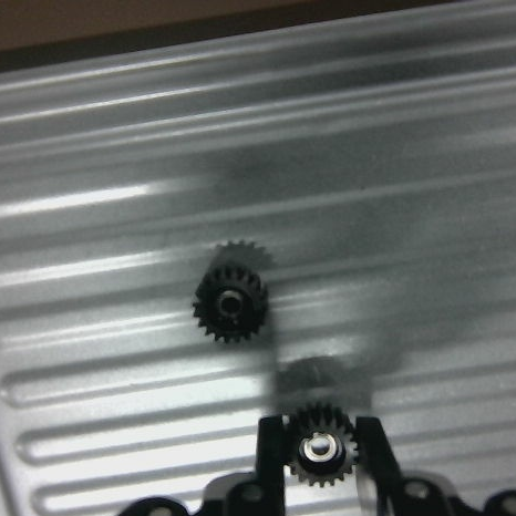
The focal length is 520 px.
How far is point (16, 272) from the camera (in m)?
0.15
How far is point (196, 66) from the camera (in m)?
0.14
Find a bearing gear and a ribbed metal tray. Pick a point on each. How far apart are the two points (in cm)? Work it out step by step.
Bearing gear: at (324, 447), depth ≈ 14.7 cm
Ribbed metal tray: at (425, 165), depth ≈ 14.9 cm
Gap across the image ≈ 8.6 cm
Depth gap = 14.9 - 14.7 = 0.2 cm
Straight-line distance = √(gap across the image² + depth gap²) = √(8.6² + 0.2²) = 8.6 cm
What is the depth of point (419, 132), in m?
0.15
